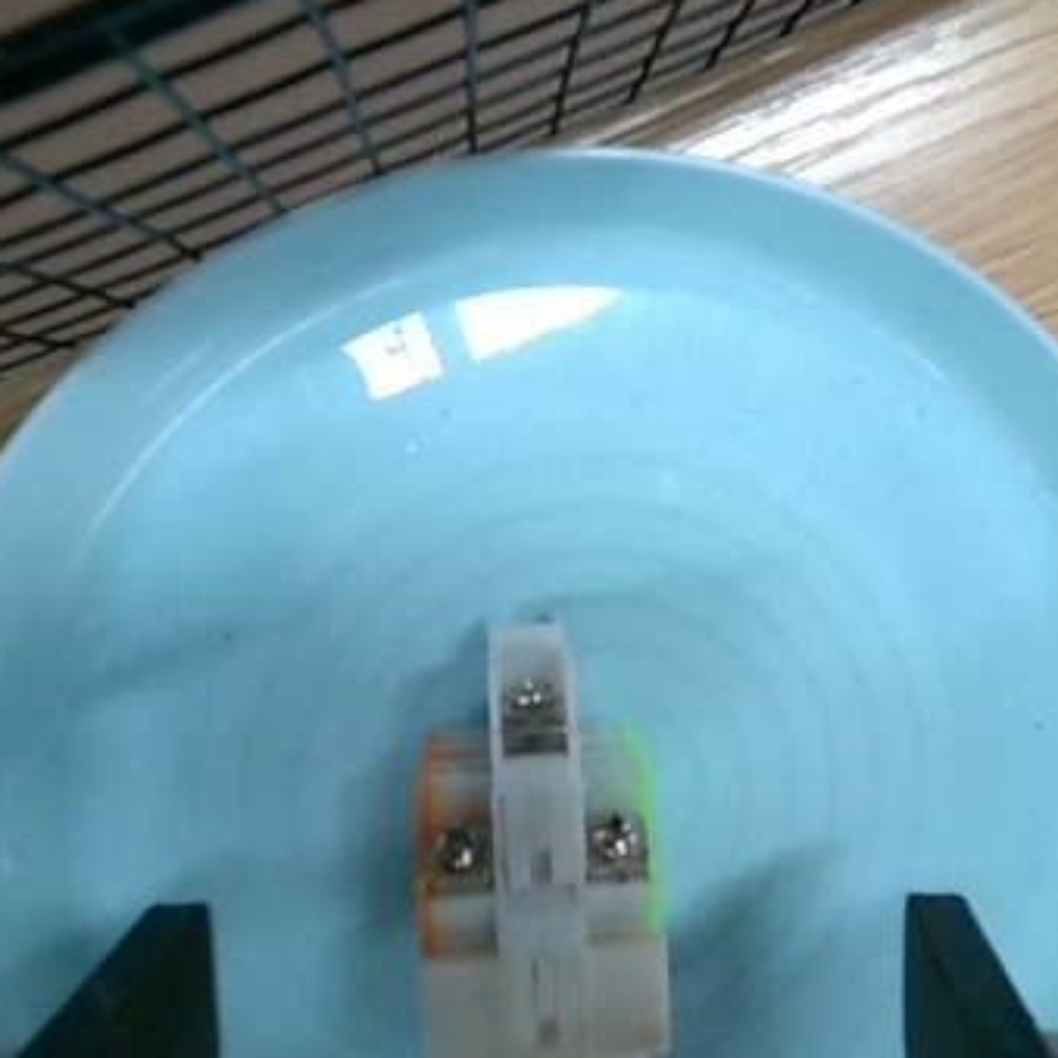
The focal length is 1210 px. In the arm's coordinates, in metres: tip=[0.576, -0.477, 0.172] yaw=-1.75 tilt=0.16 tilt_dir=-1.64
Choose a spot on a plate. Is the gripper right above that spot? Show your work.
Plate: at (195, 647)
Where the gripper would land: (564, 929)
Offset right in the image ≈ -0.051 m
Offset up in the image ≈ 0.038 m
Image right, in the arm's axes = (cos(yaw), sin(yaw)) = (cos(-1.75), sin(-1.75)) = (-0.178, -0.984)
Image up, in the arm's axes = (-sin(yaw), cos(yaw)) = (0.984, -0.178)
Move = offset right × image right + offset up × image up = -0.051 × (-0.178, -0.984) + 0.038 × (0.984, -0.178) = (0.046, 0.043) m
Goal = tip + move = (0.576, -0.477) + (0.046, 0.043) = (0.622, -0.434) m
Distance to move = √(0.046² + 0.043²) = 0.063 m
Lined up (within 0.02 m)? 0.063 ≥ 0.02, so no
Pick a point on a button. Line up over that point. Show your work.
Button: at (538, 884)
Where the gripper would land: (564, 929)
Offset right in the image ≈ -0.005 m
Offset up in the image ≈ 0.014 m
Image right, in the arm's axes = (cos(yaw), sin(yaw)) = (cos(-1.75), sin(-1.75)) = (-0.178, -0.984)
Image up, in the arm's axes = (-sin(yaw), cos(yaw)) = (0.984, -0.178)
Move = offset right × image right + offset up × image up = -0.005 × (-0.178, -0.984) + 0.014 × (0.984, -0.178) = (0.015, 0.002) m
Goal = tip + move = (0.576, -0.477) + (0.015, 0.002) = (0.591, -0.475) m
Distance to move = √(0.015² + 0.002²) = 0.015 m
Lined up already (within 0.02 m)? 0.015 < 0.02, so yes
